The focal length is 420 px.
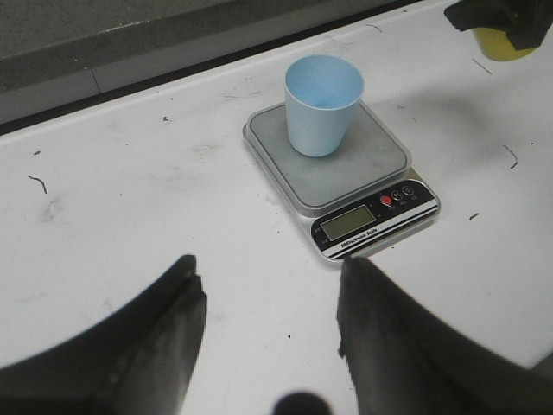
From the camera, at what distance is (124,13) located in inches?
18.90

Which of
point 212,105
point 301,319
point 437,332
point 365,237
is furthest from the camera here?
point 212,105

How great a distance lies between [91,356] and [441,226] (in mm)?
430

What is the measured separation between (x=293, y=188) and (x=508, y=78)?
381 millimetres

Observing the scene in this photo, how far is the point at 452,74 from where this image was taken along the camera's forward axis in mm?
593

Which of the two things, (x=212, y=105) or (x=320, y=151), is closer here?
(x=320, y=151)

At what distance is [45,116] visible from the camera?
0.512m

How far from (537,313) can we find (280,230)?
0.827 feet

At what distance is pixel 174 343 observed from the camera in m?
0.095

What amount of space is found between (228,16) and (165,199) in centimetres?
24.1

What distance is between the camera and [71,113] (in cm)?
51.8

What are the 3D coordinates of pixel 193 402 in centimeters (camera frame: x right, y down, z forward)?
(-6.7, 17.1, 34.2)

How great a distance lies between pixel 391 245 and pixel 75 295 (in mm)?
305

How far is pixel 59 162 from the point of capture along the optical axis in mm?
475

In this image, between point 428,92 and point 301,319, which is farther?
point 428,92

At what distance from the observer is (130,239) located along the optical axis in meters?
0.424

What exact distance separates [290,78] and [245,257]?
17.8 centimetres

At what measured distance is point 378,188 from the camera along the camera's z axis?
0.444 meters

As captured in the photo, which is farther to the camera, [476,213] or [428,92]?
[428,92]

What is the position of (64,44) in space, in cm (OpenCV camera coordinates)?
(-22.3, -15.1, 44.8)

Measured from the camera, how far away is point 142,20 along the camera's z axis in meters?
0.475

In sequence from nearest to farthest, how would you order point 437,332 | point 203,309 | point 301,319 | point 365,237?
point 437,332
point 203,309
point 301,319
point 365,237

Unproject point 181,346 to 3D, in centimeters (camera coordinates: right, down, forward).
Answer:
(-2.2, 3.7, 10.0)
